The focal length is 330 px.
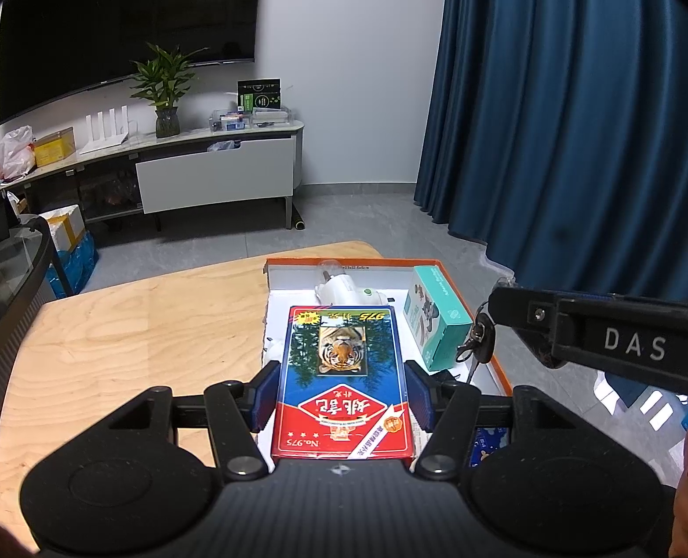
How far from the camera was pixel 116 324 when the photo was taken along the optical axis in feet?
1.099

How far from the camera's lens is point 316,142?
1.516 m

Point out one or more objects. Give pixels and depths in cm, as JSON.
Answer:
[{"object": "wooden worktop", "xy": [138, 340], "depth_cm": 32.1}, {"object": "orange-rimmed cardboard tray", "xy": [500, 378], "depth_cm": 27.2}]

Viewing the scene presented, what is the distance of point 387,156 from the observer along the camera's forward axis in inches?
65.41

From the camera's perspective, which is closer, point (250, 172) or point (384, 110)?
point (250, 172)

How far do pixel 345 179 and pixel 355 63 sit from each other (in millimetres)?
620

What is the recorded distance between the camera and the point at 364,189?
1.742 meters

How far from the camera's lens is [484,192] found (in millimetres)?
1287

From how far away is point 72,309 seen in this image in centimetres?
34.4

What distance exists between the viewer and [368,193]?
5.791 feet

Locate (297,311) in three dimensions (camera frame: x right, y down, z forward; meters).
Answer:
(-0.024, 0.017, 0.170)

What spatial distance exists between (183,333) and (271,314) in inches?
4.24

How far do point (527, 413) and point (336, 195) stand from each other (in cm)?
171.0

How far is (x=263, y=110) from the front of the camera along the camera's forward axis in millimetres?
1237

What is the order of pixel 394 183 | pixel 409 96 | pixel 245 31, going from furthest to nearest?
pixel 394 183 > pixel 409 96 > pixel 245 31

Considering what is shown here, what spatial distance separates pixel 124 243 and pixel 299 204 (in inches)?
33.54

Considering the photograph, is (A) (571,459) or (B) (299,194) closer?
(A) (571,459)

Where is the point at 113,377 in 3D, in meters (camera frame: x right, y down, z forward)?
(-0.243, 0.101, 0.271)
